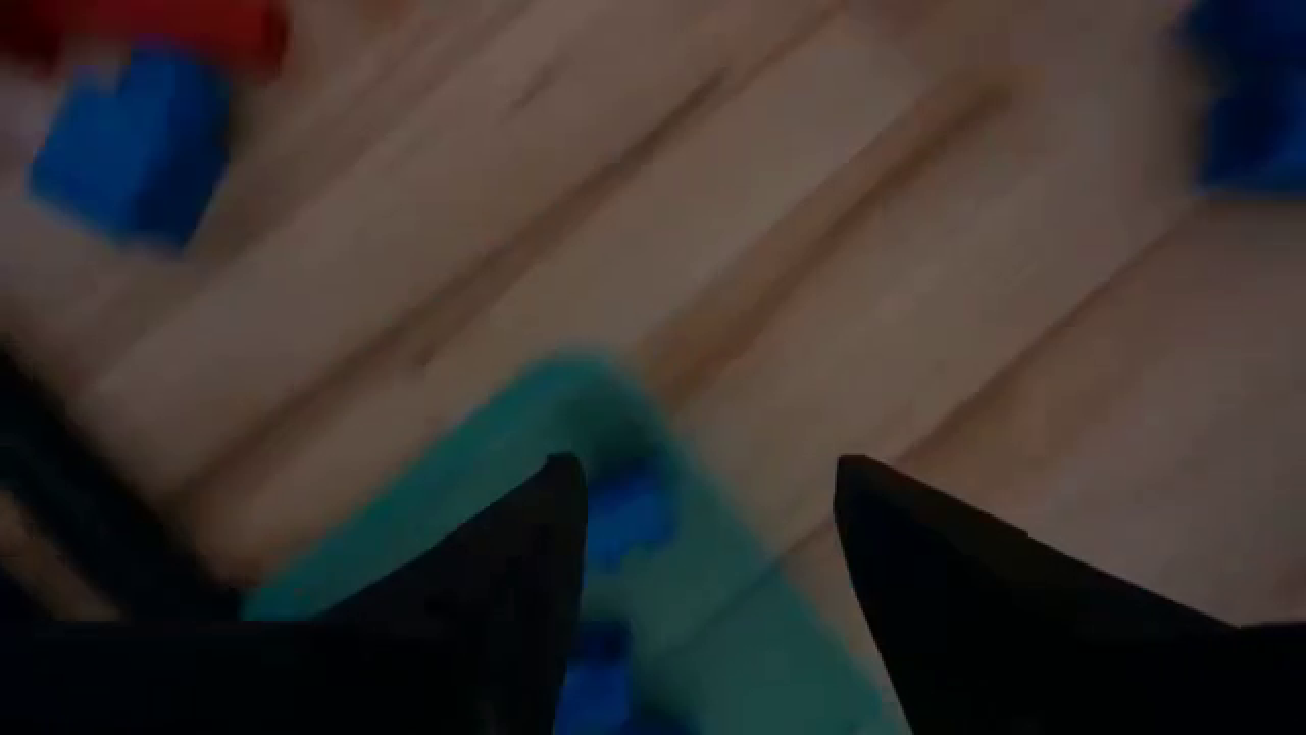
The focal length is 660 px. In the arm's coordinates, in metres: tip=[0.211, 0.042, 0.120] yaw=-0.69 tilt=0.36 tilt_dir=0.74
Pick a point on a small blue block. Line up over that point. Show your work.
Small blue block: pixel (633, 509)
Spot straight below the gripper: (669, 430)
Offset right in the picture ≈ -0.013 m
Offset up in the picture ≈ -0.025 m
Picture right, in the arm's axes = (cos(yaw), sin(yaw)) = (cos(-0.69), sin(-0.69)) = (0.771, -0.637)
Picture up, in the arm's axes = (-sin(yaw), cos(yaw)) = (0.637, 0.771)
Move = offset right * picture right + offset up * picture up = -0.013 * (0.771, -0.637) + (-0.025) * (0.637, 0.771) = (-0.026, -0.011) m
Goal = tip + move = (0.211, 0.042) + (-0.026, -0.011) = (0.185, 0.031) m
Distance to move = sqrt((-0.026)^2 + (-0.011)^2) = 0.028 m
Lined up to begin with (within 0.02 m)? 0.028 >= 0.02, so no
